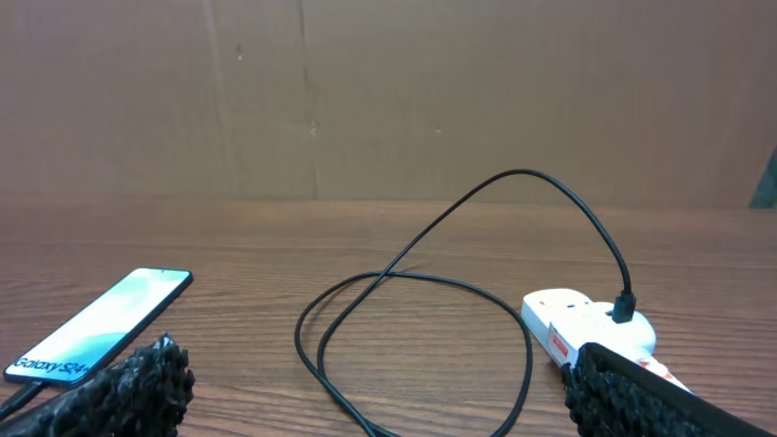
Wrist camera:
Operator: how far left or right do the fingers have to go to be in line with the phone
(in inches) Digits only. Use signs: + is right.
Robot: -10.5
